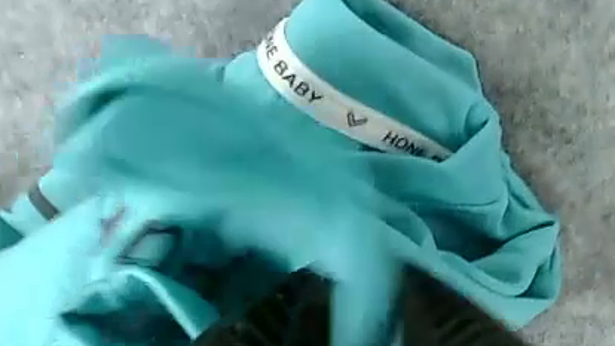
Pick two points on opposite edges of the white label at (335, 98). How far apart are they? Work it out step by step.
True size ≈ 4.2 cm
Edges: (264, 40), (403, 154)
Size in the image = √((403 − 264)² + (154 − 40)²) = 180 px
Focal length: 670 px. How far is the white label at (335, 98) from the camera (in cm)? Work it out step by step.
Distance = focal length × true size ÷ size in the image = 670 × 4.2 ÷ 180 = 15.6 cm
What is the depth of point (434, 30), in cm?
18.8
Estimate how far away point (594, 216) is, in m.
0.195
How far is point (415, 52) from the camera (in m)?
0.161
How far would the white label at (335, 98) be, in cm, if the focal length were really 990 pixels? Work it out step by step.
Distance = focal length × true size ÷ size in the image = 990 × 4.2 ÷ 180 = 23.1 cm
